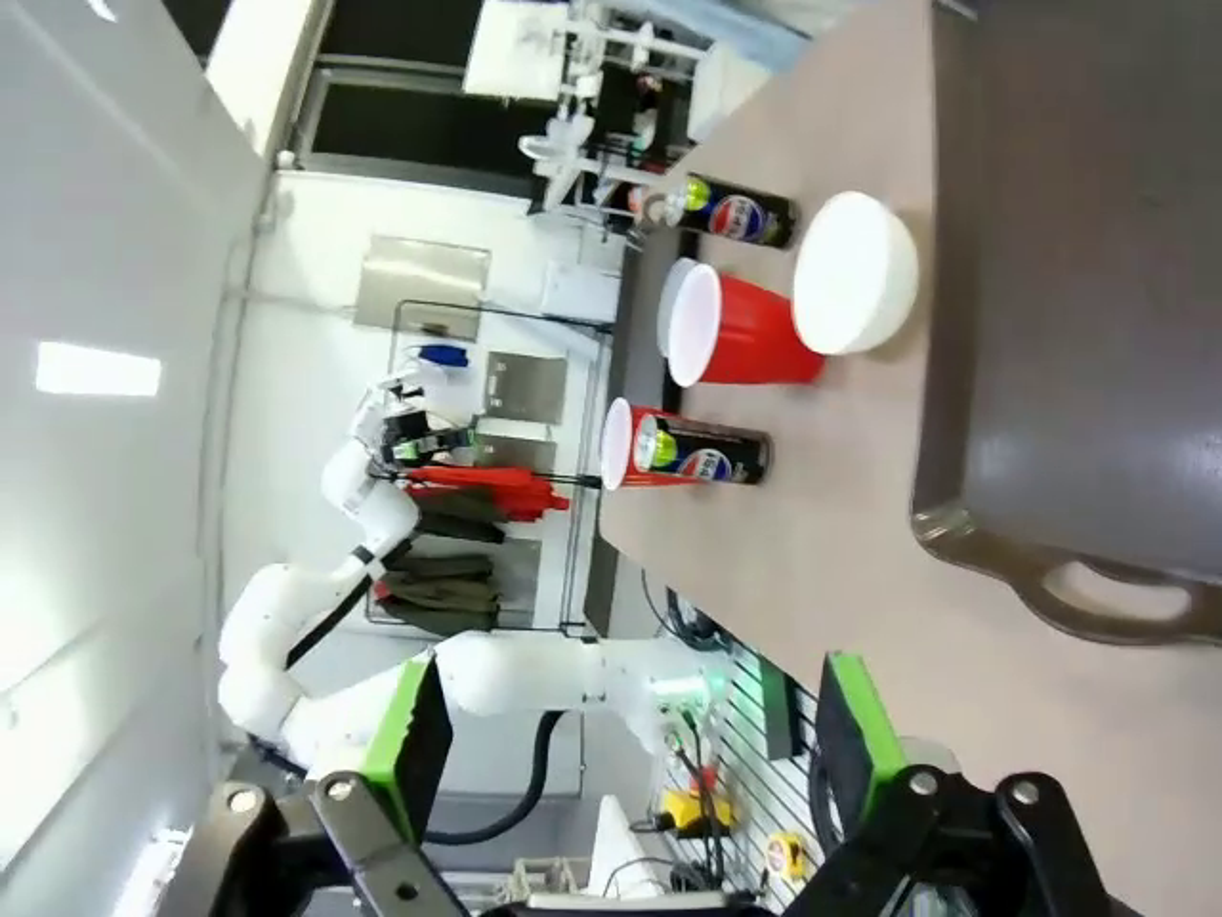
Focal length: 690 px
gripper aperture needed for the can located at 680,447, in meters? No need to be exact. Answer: 0.05 meters.
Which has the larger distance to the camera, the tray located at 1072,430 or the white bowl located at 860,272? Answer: The white bowl.
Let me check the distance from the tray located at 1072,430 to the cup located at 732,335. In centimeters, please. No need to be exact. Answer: 26 centimeters.
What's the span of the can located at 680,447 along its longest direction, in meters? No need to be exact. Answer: 0.12 meters.
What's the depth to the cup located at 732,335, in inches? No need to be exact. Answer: 20 inches.
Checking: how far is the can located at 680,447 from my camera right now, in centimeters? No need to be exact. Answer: 59 centimeters.
